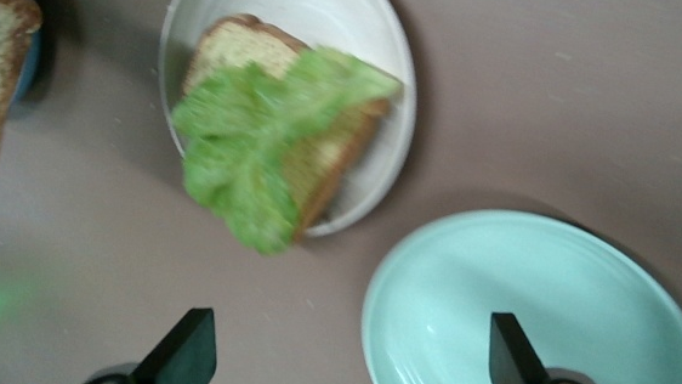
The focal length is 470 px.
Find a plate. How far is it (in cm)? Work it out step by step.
Position in the image: (596, 318)
Opposite edges: (363, 337), (674, 303)
Apparent size = √((674 - 363)² + (337 - 303)²) = 313 px
Actual size ≈ 18.9 cm
Depth = focal length · actual size / apparent size = 470 · 18.9 / 313 = 28.4 cm
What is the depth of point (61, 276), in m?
0.495
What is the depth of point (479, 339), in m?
0.308
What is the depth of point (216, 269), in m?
0.399
